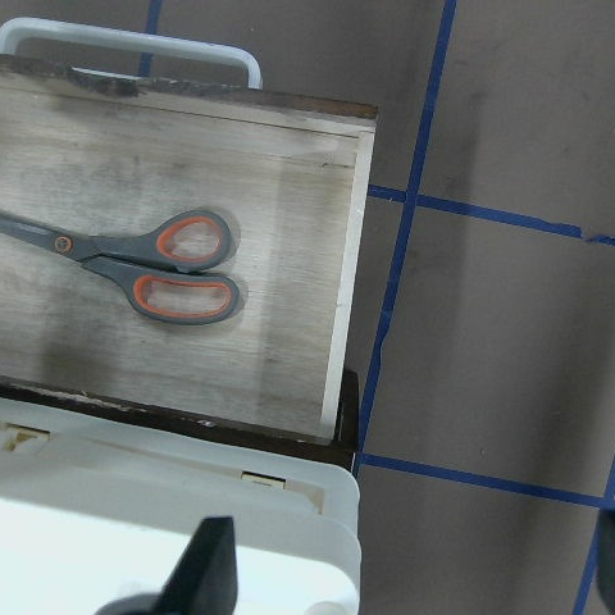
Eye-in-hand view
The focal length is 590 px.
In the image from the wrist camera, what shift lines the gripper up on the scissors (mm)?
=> left by 159, up by 64
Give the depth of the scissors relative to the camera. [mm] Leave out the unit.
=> 407
